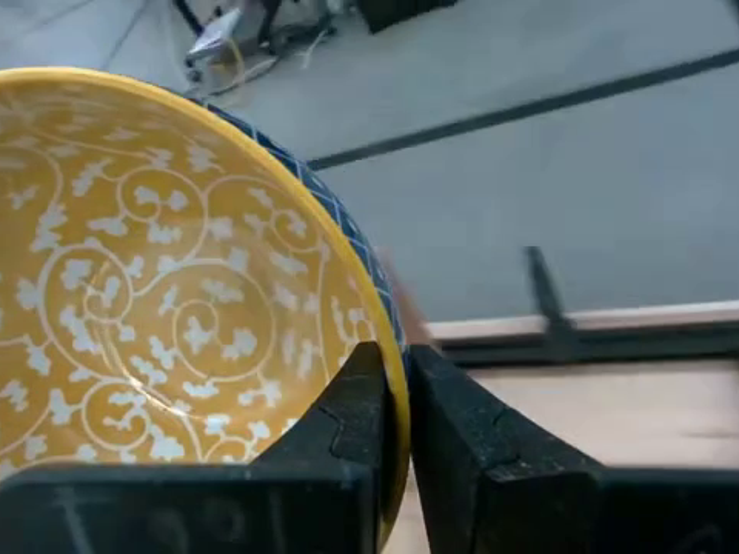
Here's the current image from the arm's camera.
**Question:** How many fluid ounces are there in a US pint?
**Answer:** 16 fluid ounces.

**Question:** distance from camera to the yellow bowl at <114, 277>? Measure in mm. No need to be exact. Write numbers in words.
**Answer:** One hundred forty-one millimetres.

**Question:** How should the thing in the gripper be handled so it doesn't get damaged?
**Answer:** Grip the rim gently and lower it slowly.

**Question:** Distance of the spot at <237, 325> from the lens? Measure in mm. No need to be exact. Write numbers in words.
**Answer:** One hundred forty millimetres.

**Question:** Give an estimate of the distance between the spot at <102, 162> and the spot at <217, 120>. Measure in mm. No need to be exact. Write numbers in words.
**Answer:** Forty-six millimetres.

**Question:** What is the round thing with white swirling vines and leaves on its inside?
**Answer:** A yellow bowl.

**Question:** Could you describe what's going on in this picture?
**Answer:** A black gripper is holding a patterned piece of tableware by its rim, close to the camera. Behind it, blurred, are a pale grey floor with dark lines, the edge of a light-coloured surface, and some equipment with cables near the top.

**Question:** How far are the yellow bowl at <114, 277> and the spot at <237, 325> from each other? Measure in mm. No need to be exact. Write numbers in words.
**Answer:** Thirty-eight millimetres.

